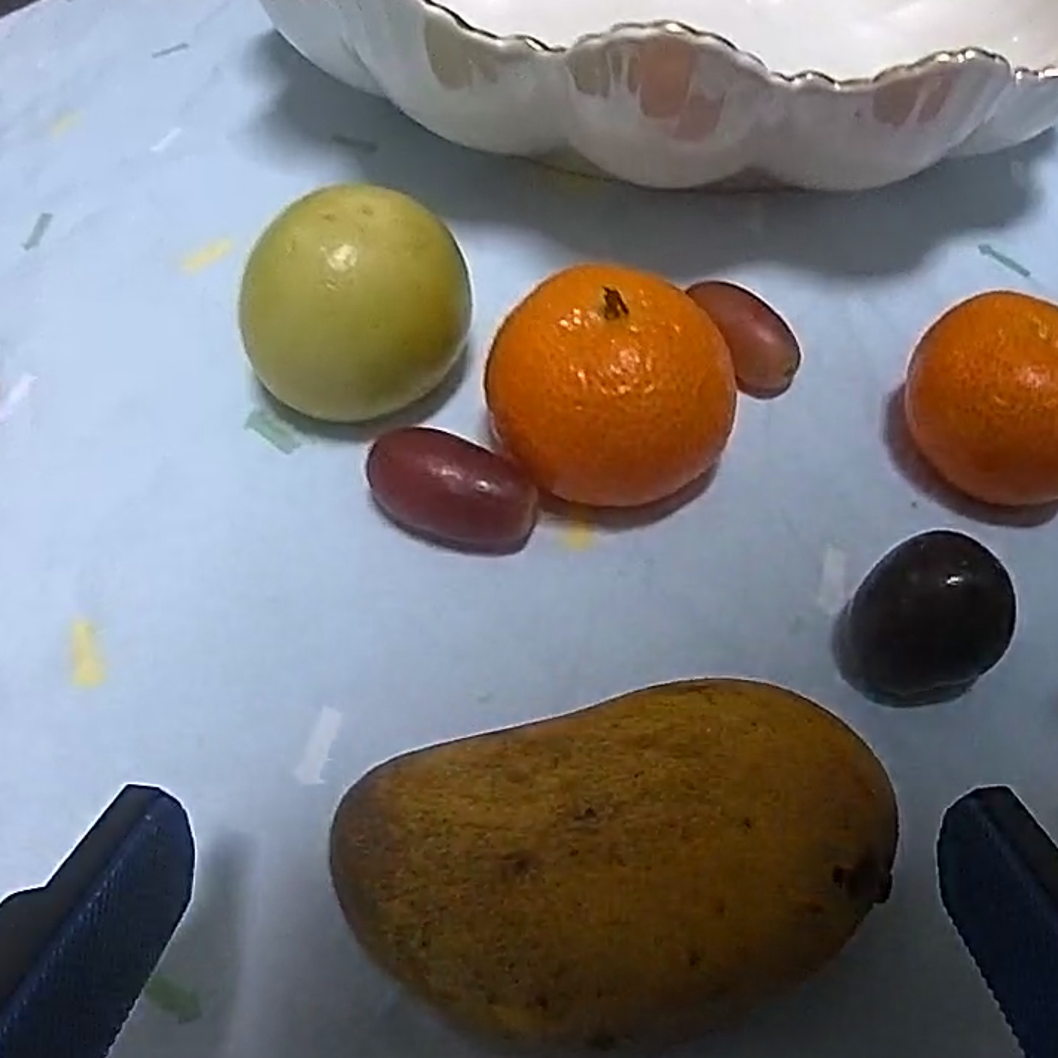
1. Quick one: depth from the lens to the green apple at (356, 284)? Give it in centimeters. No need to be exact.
16
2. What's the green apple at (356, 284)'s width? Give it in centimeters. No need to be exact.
4
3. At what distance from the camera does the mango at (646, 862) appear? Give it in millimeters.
103
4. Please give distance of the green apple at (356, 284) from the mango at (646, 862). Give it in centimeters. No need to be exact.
11
